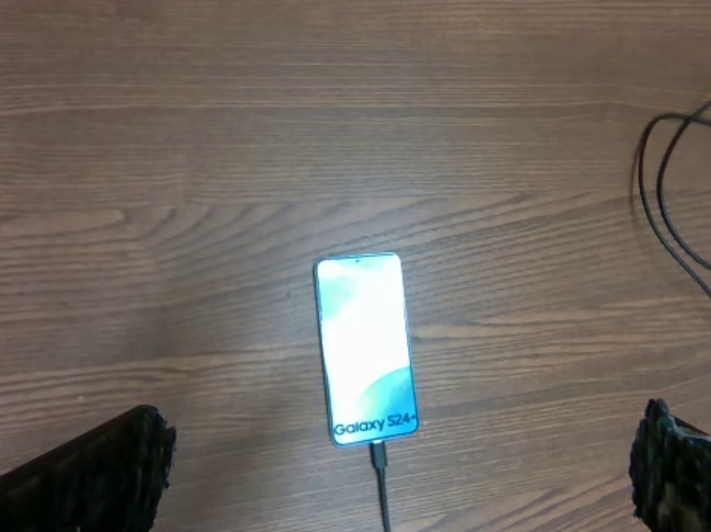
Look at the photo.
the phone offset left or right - left 3.7 centimeters
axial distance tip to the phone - 28.2 centimeters
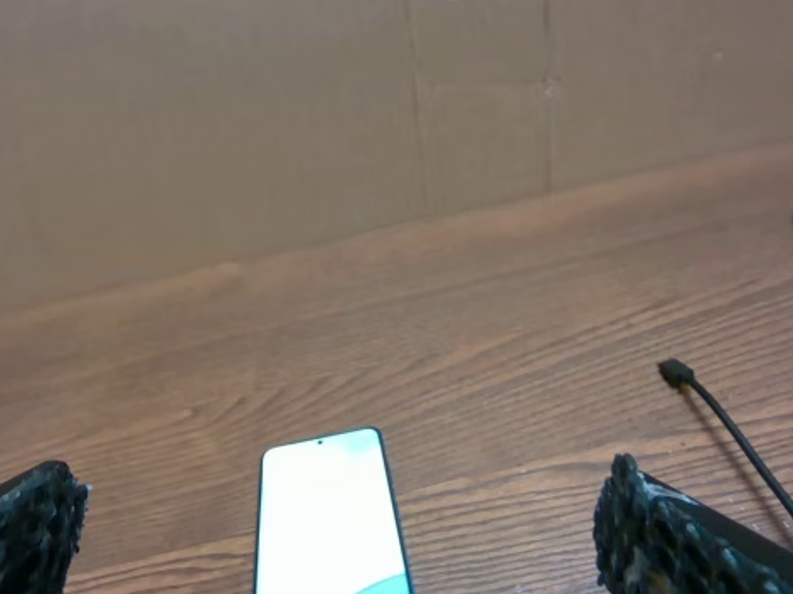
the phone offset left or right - left 0.8 centimeters
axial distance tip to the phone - 12.3 centimeters
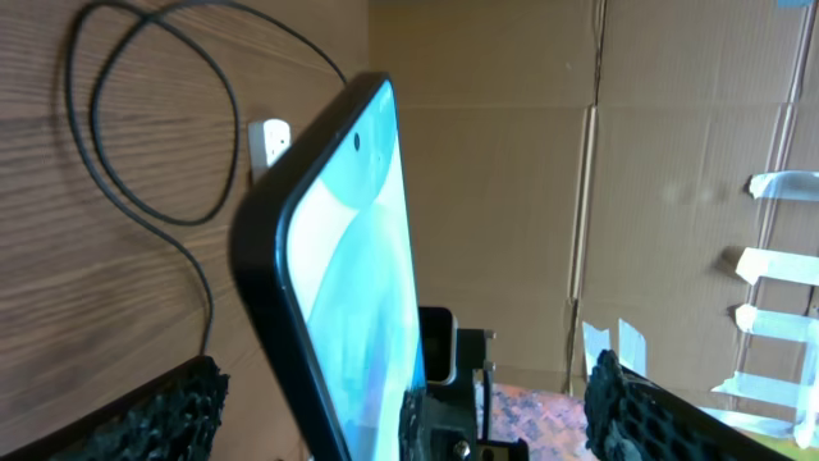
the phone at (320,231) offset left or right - left 1.3 centimeters
